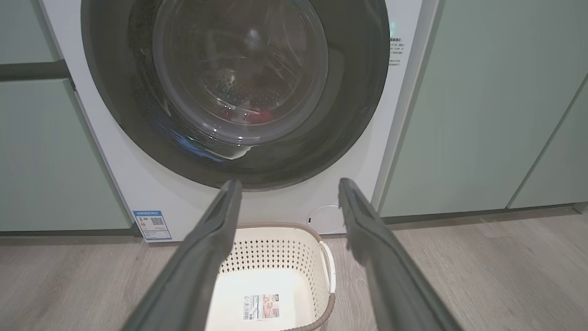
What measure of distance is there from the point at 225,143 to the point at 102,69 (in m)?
0.229

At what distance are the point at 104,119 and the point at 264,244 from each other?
417 mm

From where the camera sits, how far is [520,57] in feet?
1.502

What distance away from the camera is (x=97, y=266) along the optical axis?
0.657m

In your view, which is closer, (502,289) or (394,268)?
(394,268)

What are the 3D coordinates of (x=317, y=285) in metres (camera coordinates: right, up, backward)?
(0.050, -0.260, -0.551)

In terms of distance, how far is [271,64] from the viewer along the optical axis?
0.444 metres

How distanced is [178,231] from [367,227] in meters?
0.675

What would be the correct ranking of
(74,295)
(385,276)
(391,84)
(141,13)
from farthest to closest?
1. (74,295)
2. (391,84)
3. (141,13)
4. (385,276)

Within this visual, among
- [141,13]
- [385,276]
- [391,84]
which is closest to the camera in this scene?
[385,276]

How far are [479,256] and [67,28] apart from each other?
3.406 ft

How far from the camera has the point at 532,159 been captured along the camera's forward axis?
2.059 feet

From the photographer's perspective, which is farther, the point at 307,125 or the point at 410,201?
the point at 410,201

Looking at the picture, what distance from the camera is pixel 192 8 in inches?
15.01

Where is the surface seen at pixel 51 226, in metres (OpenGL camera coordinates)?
(-0.612, -0.153, -0.619)

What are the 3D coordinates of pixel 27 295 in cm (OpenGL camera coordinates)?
(-65.0, -31.8, -58.7)

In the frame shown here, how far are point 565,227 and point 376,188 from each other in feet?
2.332

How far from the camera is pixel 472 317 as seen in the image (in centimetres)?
55.3

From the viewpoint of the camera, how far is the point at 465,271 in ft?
2.136

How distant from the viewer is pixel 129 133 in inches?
17.44

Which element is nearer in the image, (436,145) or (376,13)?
(376,13)

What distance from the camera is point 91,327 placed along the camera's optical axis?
53.6 centimetres

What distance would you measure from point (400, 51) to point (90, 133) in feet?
1.978
